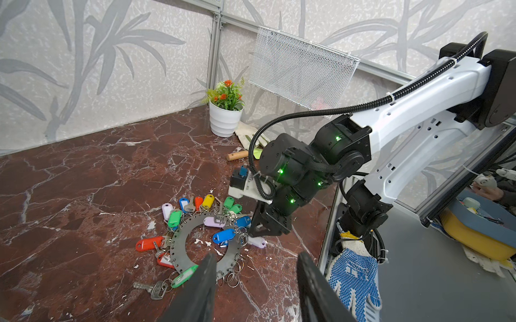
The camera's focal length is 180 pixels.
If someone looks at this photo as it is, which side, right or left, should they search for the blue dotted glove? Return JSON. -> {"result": "right"}
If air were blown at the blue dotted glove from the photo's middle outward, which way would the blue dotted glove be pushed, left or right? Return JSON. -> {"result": "right"}
